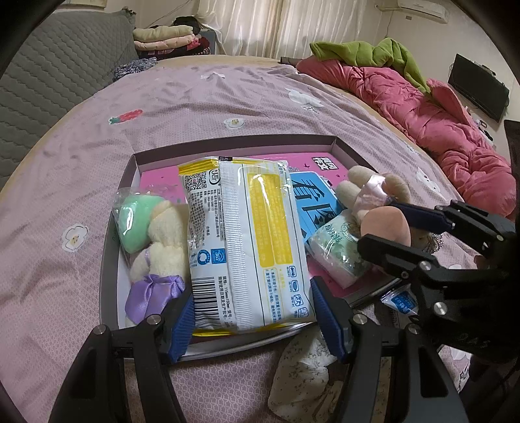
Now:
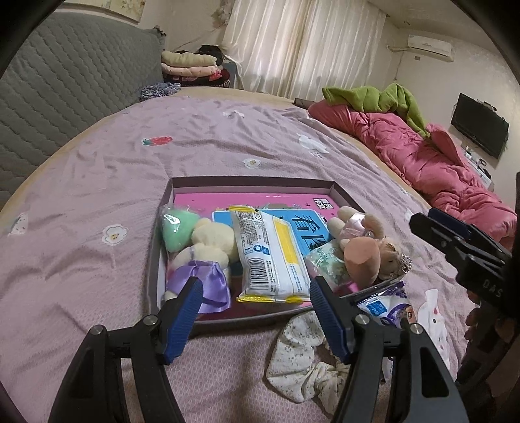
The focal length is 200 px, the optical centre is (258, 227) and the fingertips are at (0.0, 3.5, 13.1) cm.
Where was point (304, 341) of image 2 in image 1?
[315, 362]
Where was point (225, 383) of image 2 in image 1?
[217, 418]
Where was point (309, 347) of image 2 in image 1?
[322, 368]
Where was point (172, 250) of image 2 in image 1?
[130, 250]
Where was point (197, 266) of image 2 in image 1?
[153, 285]
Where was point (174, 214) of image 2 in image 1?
[128, 203]
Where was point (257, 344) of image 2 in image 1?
[252, 370]
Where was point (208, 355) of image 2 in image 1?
[191, 389]
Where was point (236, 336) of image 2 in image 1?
[222, 365]
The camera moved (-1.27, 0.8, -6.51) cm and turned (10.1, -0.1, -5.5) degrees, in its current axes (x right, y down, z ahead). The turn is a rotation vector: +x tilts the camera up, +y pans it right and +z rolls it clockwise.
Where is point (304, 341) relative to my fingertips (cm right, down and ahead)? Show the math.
Same point in image 1: (315, 362)
Lens distortion: too large to triangulate
Estimated depth ≈ 15.7 cm
Right of the camera ≈ 4.2 cm
Down from the camera ≈ 10.3 cm
From the fingertips = (right, down, depth) - fingertips = (4.2, 10.3, 15.7) - (0.0, 3.5, 13.1) = (4.2, 6.8, 2.6) cm
Would closing now pinch that exact spot? no
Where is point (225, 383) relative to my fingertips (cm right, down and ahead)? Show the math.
Same point in image 1: (217, 418)
Lens distortion: too large to triangulate
Estimated depth ≈ 12.8 cm
Right of the camera ≈ -2.8 cm
Down from the camera ≈ 13.0 cm
From the fingertips = (right, down, depth) - fingertips = (-2.8, 13.0, 12.8) - (0.0, 3.5, 13.1) = (-2.8, 9.5, -0.3) cm
Would closing now pinch that exact spot? no
